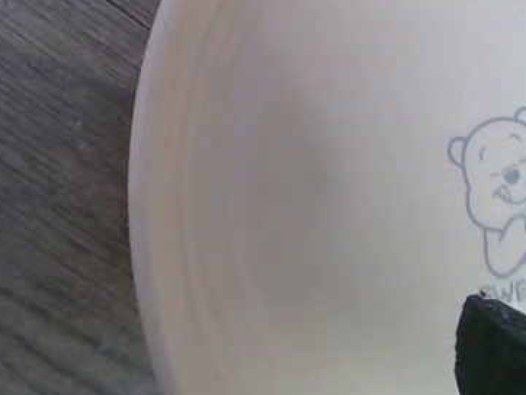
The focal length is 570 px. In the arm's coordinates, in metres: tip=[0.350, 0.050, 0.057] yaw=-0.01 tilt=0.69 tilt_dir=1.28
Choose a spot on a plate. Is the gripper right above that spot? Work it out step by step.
Plate: pixel (393, 121)
Spot straight below the gripper: (193, 335)
Error right in the picture ≈ 0.054 m
Error up in the picture ≈ 0.045 m
Picture right, in the arm's axes = (cos(yaw), sin(yaw)) = (cos(-0.01), sin(-0.01)) = (1.000, -0.010)
Picture up, in the arm's axes = (-sin(yaw), cos(yaw)) = (0.010, 1.000)
Move = error right × picture right + error up × picture up = 0.054 × (1.000, -0.010) + 0.045 × (0.010, 1.000) = (0.054, 0.044) m
New position = tip + move = (0.350, 0.050) + (0.054, 0.044) = (0.404, 0.094) m
Length of the move = √(0.054² + 0.044²) = 0.070 m
Lined up (within 0.02 m)? 0.070 ≥ 0.02, so no
